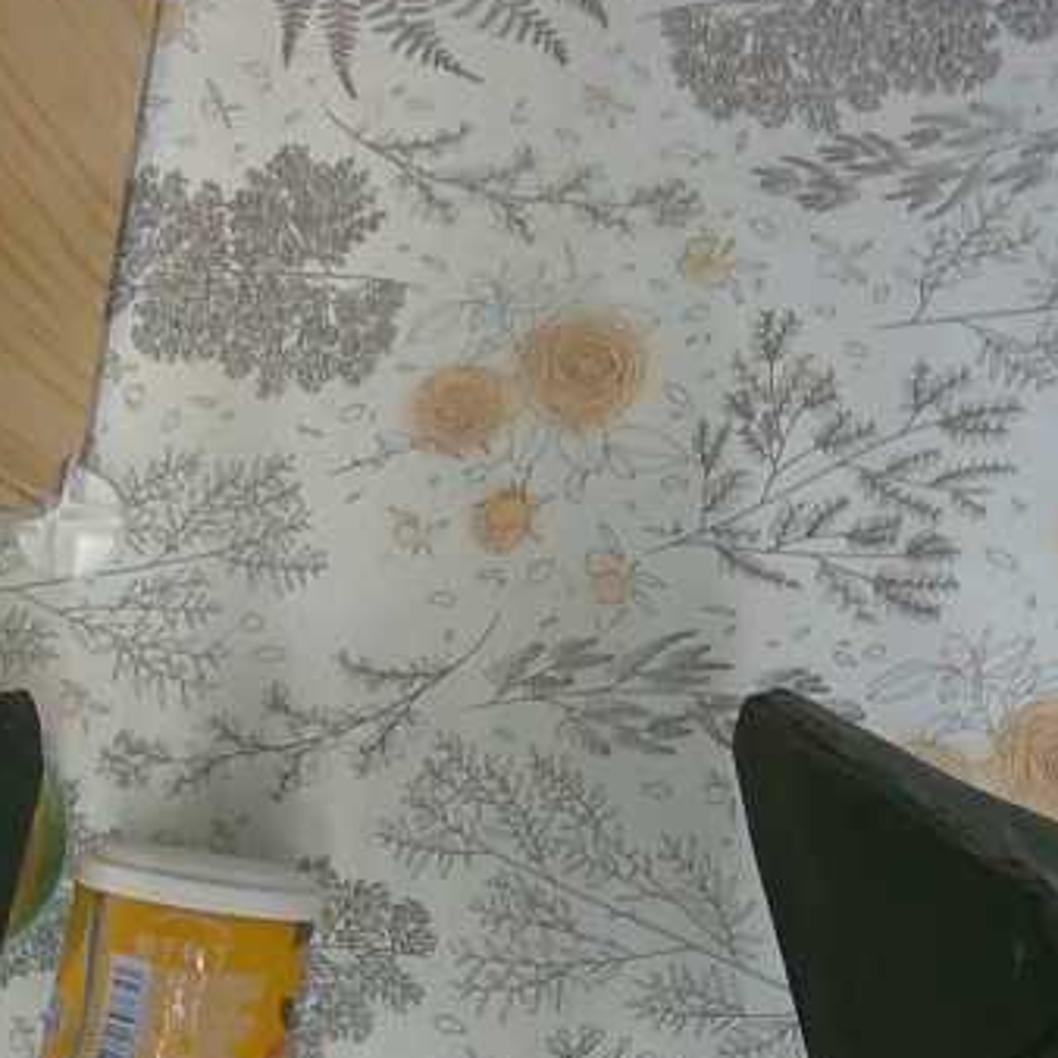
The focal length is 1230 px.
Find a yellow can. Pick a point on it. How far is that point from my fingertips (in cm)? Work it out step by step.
Where the fingertips would meet: at (390, 721), depth ~ 14.9 cm
Yellow can: at (186, 943), depth ~ 29.7 cm
Forward = object depth - fingertip depth = 29.7 - 14.9 = 14.8 cm
Right of the fingertips ~ -5.0 cm
Down from the fingertips ~ 7.3 cm
Total distance = sqrt(forward**2 + right**2 + down**2) = sqrt(14.8**2 + (-5.0)**2 + 7.3**2) = 17.2 cm
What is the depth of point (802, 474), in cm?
37.2
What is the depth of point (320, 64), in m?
0.424
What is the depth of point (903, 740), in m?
0.351
